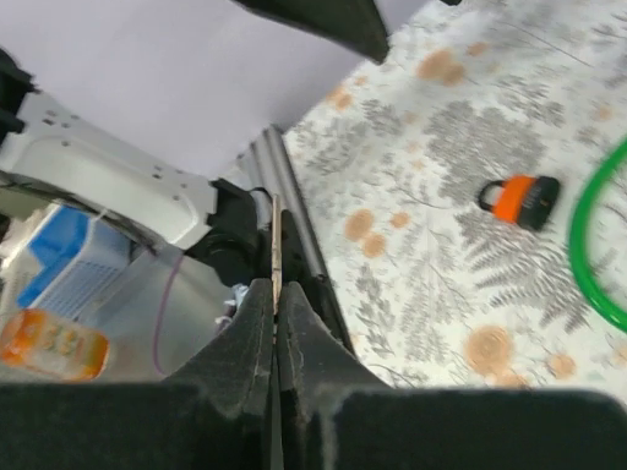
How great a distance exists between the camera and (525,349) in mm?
414

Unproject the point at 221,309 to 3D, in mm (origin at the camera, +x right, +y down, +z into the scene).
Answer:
(-124, 98, 700)

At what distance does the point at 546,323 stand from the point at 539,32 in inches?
12.48

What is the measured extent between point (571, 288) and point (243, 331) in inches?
14.75

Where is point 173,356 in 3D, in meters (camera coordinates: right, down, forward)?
(-0.194, 0.168, 0.723)

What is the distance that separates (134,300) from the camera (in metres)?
0.881

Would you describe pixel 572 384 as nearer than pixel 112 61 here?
Yes

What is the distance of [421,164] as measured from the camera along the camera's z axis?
1.897 feet

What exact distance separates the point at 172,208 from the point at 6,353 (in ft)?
1.471

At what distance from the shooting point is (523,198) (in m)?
0.448

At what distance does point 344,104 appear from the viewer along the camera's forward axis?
73.2 centimetres

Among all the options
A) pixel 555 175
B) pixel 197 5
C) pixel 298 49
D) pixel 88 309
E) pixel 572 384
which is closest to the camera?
pixel 572 384

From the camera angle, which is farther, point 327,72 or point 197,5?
point 327,72

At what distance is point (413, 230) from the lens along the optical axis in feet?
1.783

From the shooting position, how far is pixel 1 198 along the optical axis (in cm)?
139.7

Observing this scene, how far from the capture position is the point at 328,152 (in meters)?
0.705

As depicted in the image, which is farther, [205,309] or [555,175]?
[205,309]

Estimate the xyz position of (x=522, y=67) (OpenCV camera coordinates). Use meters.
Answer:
(0.212, -0.171, 0.547)

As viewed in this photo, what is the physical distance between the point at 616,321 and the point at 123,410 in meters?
0.410

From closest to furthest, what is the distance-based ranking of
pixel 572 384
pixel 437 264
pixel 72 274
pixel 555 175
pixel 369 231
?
1. pixel 572 384
2. pixel 555 175
3. pixel 437 264
4. pixel 369 231
5. pixel 72 274

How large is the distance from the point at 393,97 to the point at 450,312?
0.311 metres

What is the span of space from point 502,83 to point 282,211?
0.988ft

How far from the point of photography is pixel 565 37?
52.8 cm
